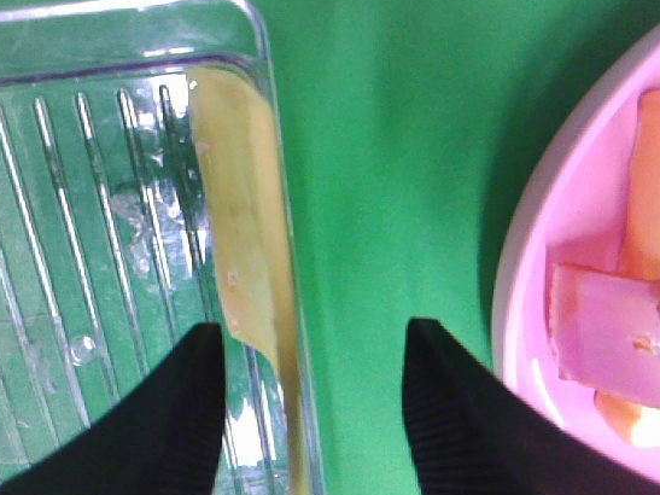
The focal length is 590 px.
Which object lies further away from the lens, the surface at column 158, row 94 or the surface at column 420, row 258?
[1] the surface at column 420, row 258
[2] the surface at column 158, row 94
[1]
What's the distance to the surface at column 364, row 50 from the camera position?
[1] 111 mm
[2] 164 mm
[2]
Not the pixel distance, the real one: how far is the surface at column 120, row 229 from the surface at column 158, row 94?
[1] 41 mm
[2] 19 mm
[1]
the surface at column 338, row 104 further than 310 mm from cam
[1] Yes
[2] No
[2]
